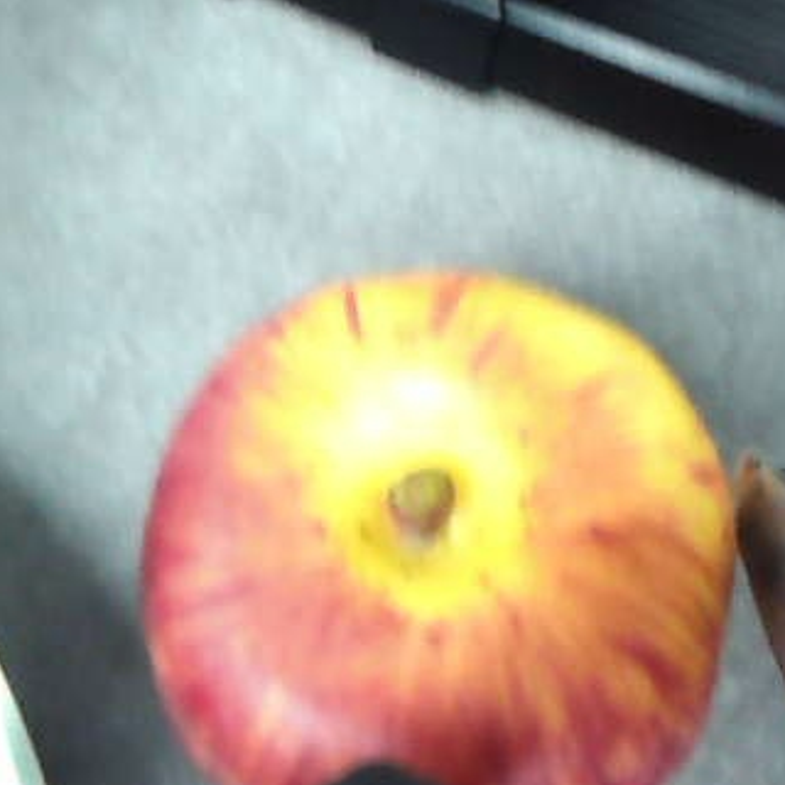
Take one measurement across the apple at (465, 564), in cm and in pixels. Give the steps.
Real span ~ 6.2 cm
Opposite edges: (146, 544), (731, 581)
Span in the image = sqrt((731 - 146)**2 + (581 - 544)**2) = 586 px
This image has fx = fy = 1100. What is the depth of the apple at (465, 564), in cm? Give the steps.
Distance = focal length * real span / span in the image = 1100 * 6.2 / 586 = 11.6 cm
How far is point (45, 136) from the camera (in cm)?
20.7
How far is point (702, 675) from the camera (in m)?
0.109
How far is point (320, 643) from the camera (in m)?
0.110
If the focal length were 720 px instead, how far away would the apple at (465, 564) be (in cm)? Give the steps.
Distance = focal length * real span / span in the image = 720 * 6.2 / 586 = 7.6 cm
